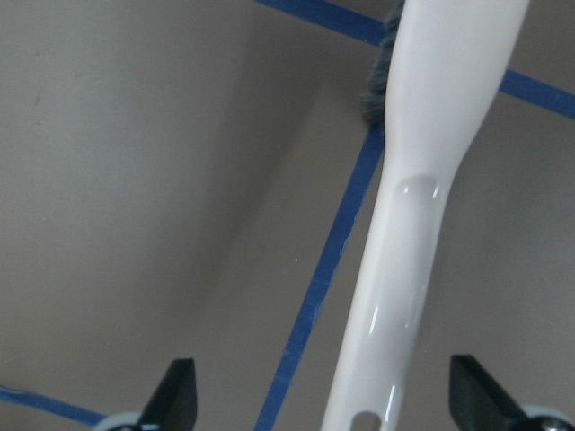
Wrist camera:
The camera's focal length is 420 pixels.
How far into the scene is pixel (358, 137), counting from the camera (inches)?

About 7.7 in from the camera.

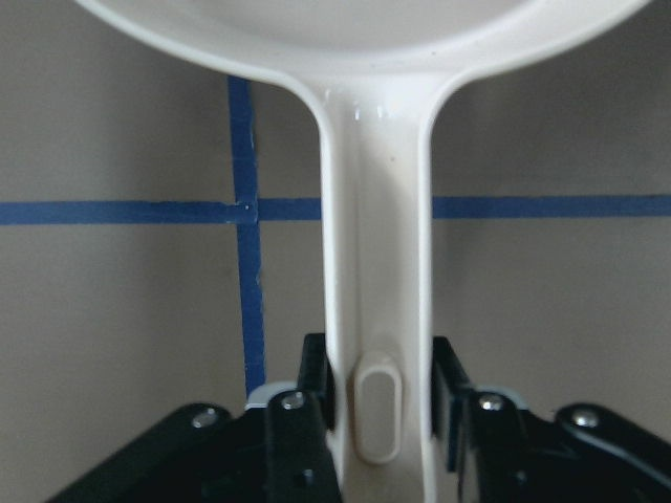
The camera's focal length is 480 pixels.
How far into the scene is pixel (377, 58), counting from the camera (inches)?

About 6.2 in from the camera.

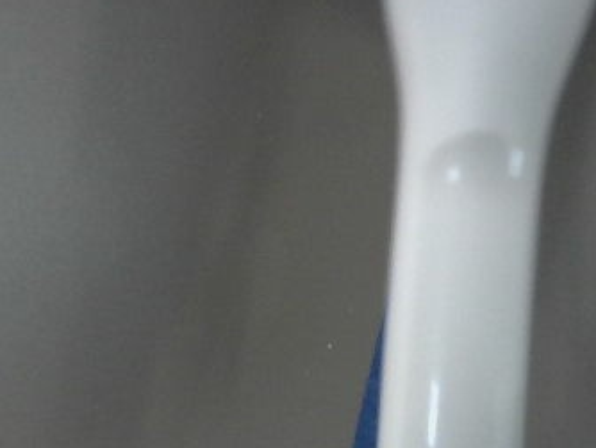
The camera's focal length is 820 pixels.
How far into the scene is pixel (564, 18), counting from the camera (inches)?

About 5.4 in from the camera.

